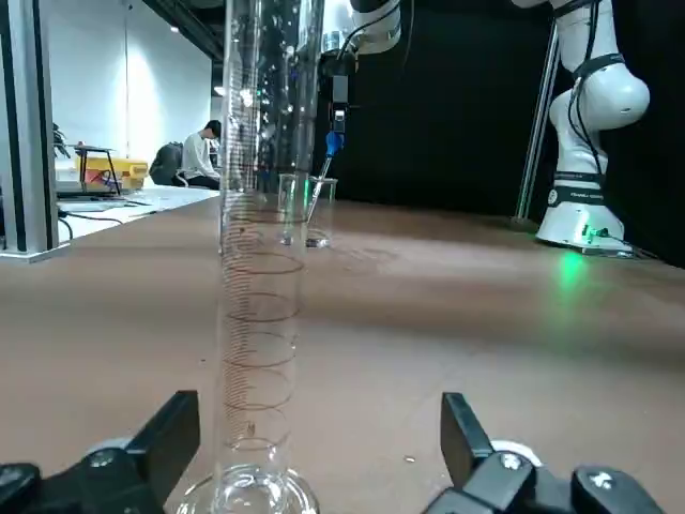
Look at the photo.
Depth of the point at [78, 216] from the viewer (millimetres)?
about 789 millimetres
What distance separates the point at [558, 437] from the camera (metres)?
about 0.251 metres
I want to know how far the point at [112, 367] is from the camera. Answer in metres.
about 0.280 metres
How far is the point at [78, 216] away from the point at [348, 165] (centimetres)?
about 105.4 centimetres
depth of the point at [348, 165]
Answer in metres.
about 1.653 metres
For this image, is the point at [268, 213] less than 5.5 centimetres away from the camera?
nope
